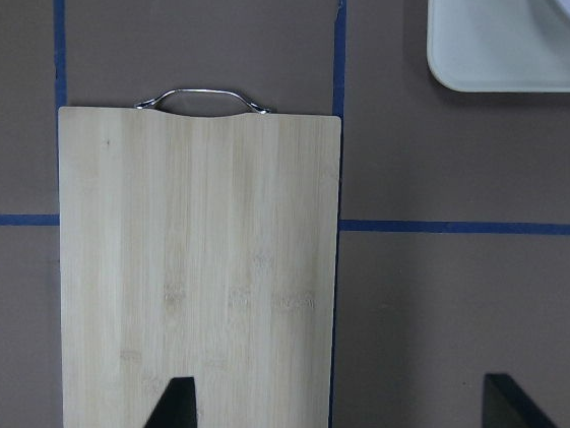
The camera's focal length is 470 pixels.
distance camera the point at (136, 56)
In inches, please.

16.3 inches

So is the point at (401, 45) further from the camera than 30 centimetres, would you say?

yes

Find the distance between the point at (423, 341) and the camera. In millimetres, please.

426 millimetres

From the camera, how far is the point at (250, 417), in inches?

16.8 inches

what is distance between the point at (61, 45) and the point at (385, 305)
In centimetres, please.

36.6 centimetres

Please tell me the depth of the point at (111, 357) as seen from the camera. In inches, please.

16.8 inches

